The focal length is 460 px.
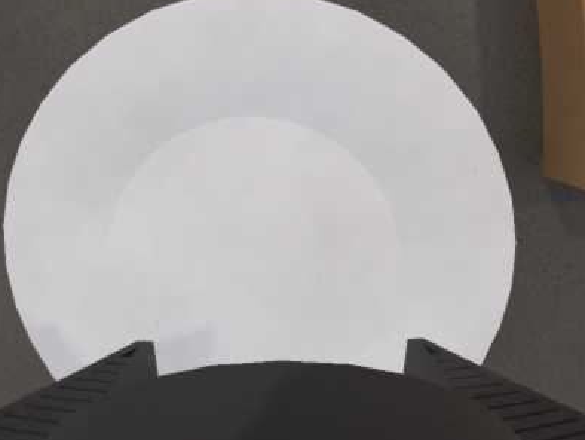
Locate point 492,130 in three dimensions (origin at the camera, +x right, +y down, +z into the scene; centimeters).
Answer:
(8.8, -3.9, 18.8)

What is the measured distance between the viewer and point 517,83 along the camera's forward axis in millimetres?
183

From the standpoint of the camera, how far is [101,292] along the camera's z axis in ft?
0.659

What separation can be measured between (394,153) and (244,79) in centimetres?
6.7

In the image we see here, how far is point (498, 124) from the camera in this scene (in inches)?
7.37

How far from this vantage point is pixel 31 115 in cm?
18.6

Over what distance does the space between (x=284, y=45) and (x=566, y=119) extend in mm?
119

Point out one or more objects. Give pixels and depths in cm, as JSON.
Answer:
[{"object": "plate", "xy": [257, 195], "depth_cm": 19.1}]

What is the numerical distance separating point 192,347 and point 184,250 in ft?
0.158

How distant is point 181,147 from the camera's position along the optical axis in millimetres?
187

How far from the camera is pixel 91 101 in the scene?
6.77 inches

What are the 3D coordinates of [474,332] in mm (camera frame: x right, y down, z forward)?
(83, 51, 195)

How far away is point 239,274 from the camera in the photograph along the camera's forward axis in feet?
0.656

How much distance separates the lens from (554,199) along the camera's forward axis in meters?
0.195
